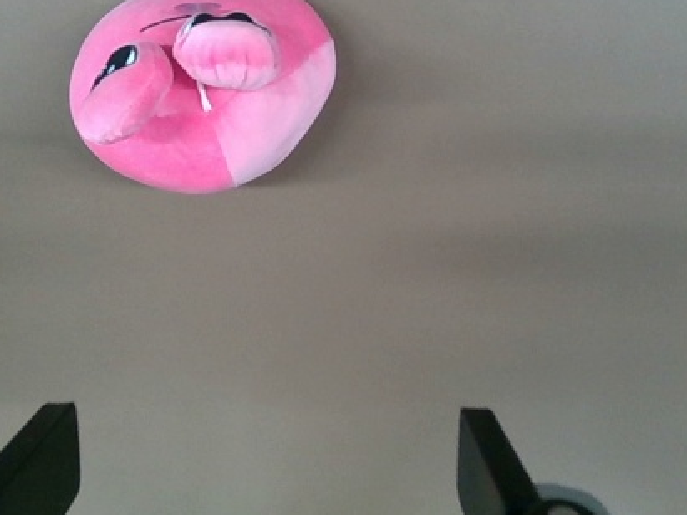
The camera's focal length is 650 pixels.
From the fingertips, the distance to the toy at (206,84) comes to 22.0 cm.
